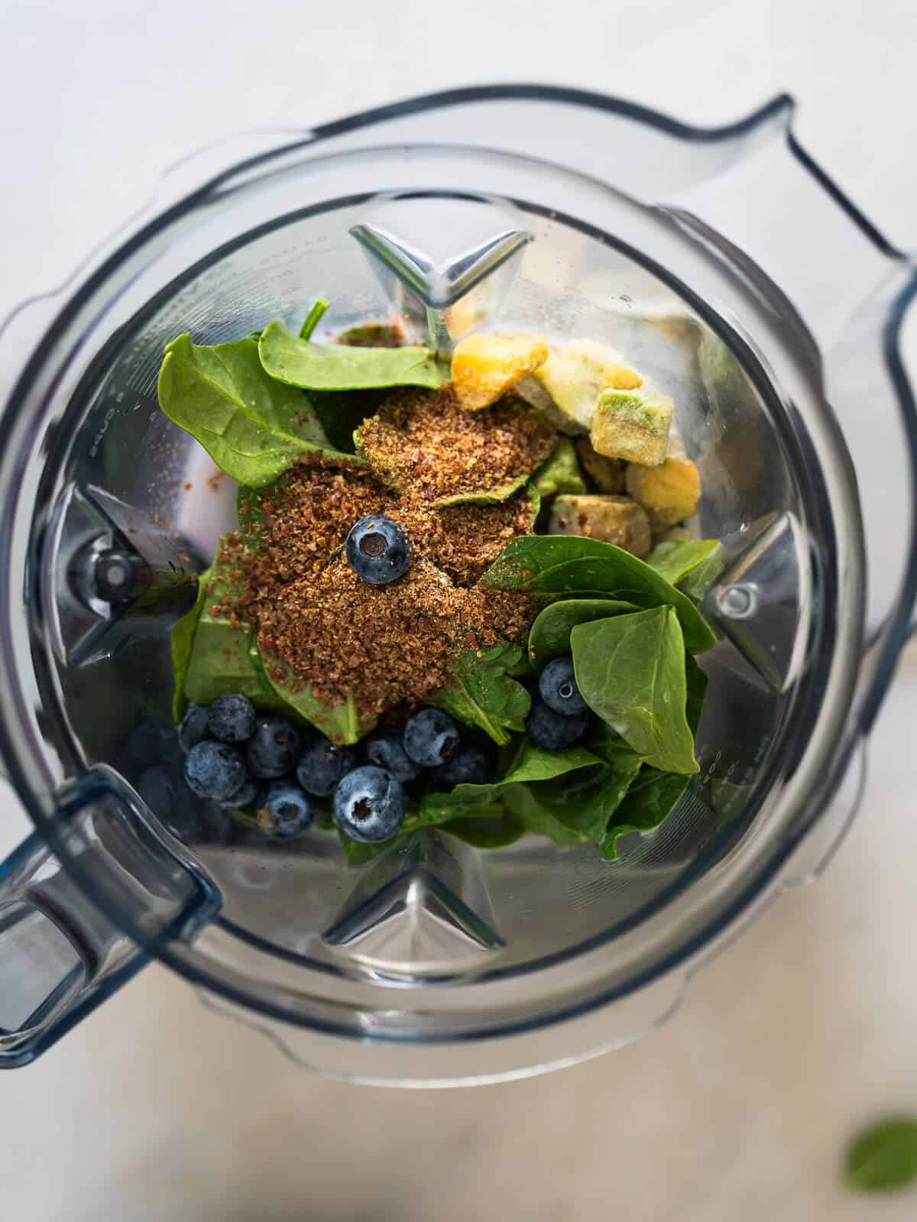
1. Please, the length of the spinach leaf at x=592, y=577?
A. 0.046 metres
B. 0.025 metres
A.
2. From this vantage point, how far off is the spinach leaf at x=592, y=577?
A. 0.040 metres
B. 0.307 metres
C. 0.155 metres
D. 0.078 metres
B.
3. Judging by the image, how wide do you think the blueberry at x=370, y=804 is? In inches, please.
0.6 inches.
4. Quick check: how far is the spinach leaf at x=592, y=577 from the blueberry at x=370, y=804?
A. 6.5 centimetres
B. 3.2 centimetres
A.
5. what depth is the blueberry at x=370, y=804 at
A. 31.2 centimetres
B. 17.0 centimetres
A.
